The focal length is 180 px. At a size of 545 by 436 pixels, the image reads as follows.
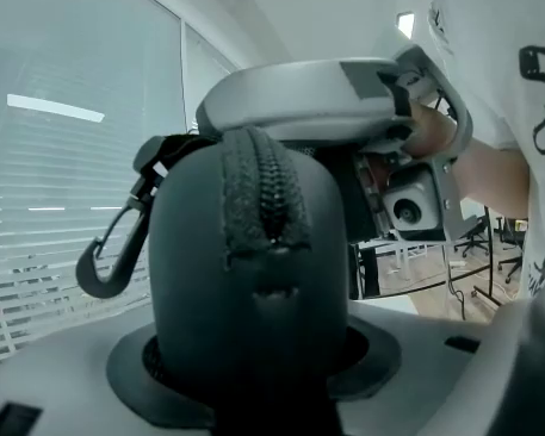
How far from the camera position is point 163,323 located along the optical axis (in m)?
0.053

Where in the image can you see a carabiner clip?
(118,247)

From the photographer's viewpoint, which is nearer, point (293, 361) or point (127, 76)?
point (293, 361)

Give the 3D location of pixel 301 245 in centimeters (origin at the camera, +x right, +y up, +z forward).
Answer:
(0.9, -0.9, 5.7)

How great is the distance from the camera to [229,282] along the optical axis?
52 millimetres

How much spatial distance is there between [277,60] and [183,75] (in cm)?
222.8

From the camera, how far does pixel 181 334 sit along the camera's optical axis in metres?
0.051

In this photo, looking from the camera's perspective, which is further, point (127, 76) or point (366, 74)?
point (127, 76)

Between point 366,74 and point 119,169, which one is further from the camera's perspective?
point 119,169

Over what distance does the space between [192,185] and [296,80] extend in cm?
5.1

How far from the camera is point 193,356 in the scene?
0.169 ft

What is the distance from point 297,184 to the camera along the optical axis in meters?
0.060

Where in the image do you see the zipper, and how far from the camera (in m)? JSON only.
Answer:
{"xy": [261, 194], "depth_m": 0.056}

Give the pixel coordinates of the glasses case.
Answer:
(245, 266)

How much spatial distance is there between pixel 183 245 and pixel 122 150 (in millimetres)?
519

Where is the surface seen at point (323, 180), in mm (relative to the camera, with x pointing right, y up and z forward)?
(20, 14, 67)

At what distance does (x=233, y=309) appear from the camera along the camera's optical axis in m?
0.052

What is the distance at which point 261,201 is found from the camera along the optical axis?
56mm

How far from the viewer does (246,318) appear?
0.052 m

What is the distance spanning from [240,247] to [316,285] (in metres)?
0.029
